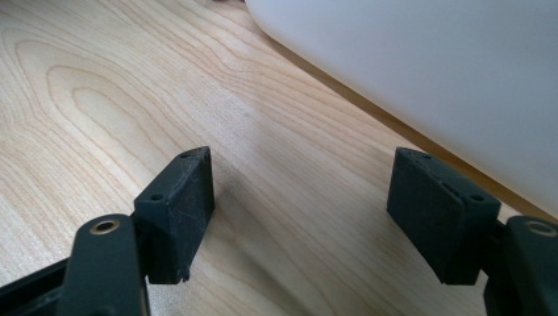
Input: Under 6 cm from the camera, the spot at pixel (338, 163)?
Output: No.
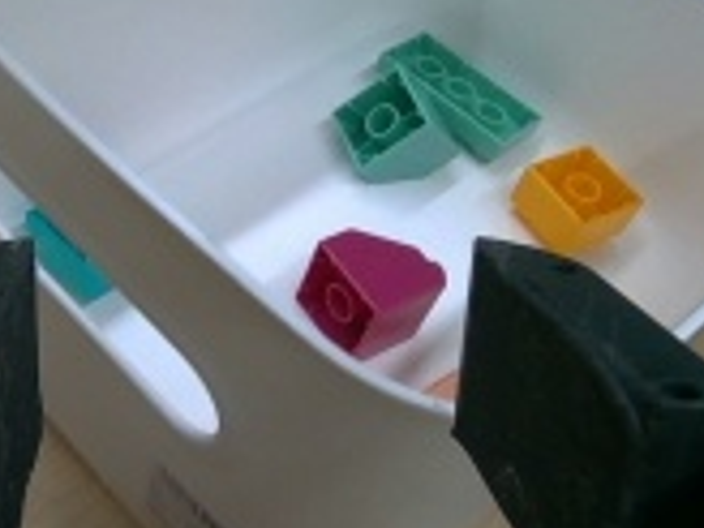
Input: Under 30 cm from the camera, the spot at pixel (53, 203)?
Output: Yes.
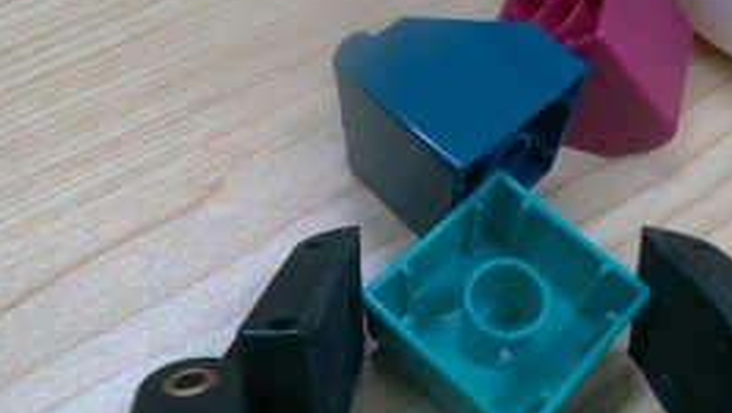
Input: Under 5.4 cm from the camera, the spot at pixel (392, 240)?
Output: No.
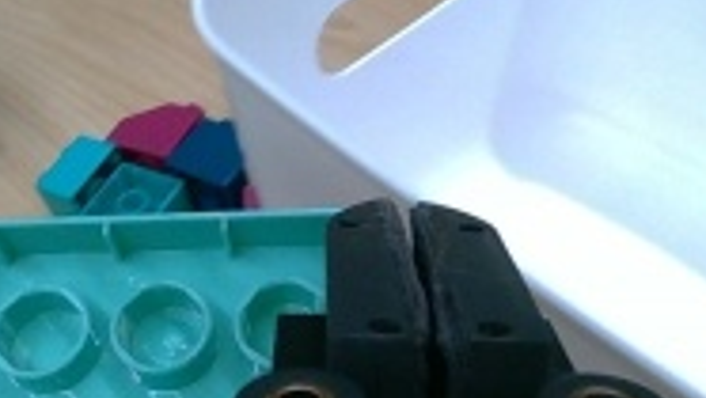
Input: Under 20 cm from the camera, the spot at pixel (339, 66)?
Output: No.
